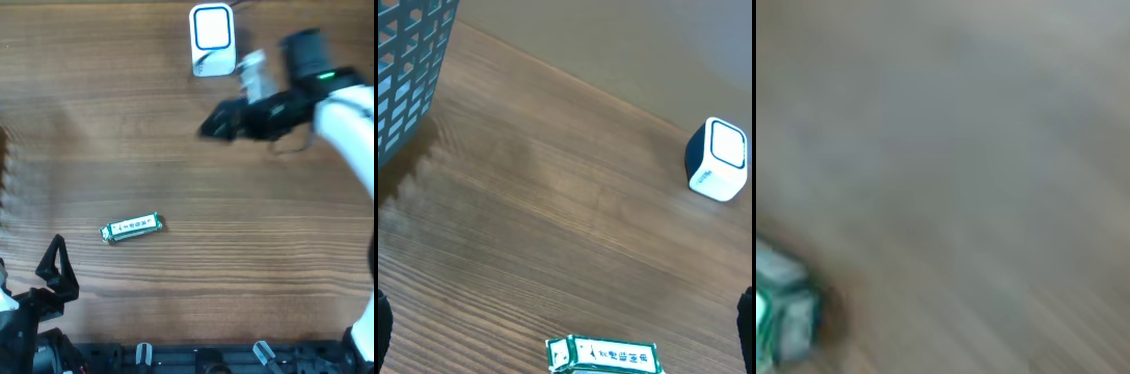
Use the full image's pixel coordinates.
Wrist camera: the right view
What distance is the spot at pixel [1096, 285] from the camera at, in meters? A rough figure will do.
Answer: Roughly 0.22m from the viewpoint.
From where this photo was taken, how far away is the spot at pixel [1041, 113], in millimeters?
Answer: Its depth is about 226mm.
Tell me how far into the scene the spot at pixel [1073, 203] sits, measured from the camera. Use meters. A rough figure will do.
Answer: About 0.22m.
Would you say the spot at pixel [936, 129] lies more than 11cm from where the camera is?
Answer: yep
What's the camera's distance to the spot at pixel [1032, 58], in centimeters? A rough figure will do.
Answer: 23cm.
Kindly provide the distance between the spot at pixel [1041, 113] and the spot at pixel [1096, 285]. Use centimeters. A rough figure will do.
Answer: I'd say 5cm.
